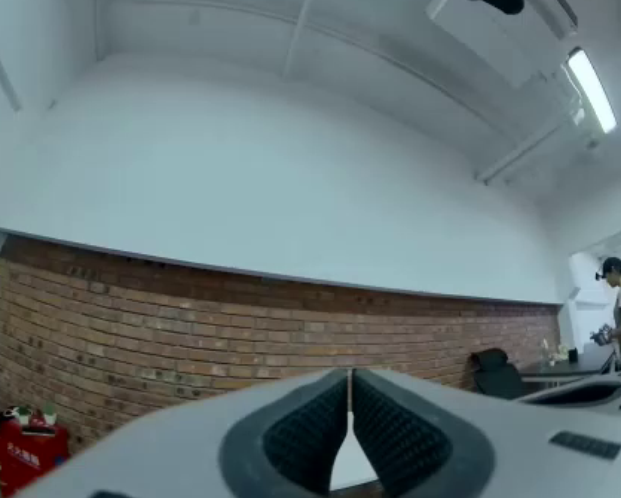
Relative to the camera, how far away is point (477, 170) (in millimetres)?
2023

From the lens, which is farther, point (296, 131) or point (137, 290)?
point (296, 131)

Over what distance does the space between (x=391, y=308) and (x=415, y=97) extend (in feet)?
5.916

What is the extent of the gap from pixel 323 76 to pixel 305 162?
0.936 metres

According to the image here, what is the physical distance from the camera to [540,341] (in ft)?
5.137

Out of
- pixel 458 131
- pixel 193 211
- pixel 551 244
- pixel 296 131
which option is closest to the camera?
pixel 193 211

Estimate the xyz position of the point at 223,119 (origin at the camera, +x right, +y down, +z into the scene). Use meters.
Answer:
(-0.550, -0.792, 1.272)

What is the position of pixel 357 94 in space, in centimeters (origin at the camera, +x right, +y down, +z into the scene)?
(36.1, -133.6, 169.5)

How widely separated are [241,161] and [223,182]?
0.555 ft

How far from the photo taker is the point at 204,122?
4.027 feet

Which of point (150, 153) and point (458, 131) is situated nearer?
point (150, 153)

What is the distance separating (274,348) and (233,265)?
1.420 feet

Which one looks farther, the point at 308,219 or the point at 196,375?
the point at 308,219

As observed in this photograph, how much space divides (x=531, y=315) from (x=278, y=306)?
260.6 centimetres

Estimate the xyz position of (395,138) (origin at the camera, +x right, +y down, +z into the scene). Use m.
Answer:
(0.693, -0.942, 1.701)

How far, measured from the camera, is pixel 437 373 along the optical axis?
3.798ft

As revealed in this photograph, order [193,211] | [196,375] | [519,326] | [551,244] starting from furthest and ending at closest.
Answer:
[551,244]
[519,326]
[193,211]
[196,375]

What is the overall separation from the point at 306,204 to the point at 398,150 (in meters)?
1.018

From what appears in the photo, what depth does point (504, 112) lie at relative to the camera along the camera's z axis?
154.1cm

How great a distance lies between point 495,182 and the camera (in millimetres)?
2097

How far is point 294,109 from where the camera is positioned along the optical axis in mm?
1478

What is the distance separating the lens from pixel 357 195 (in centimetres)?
133.0

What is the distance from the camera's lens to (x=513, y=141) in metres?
1.764
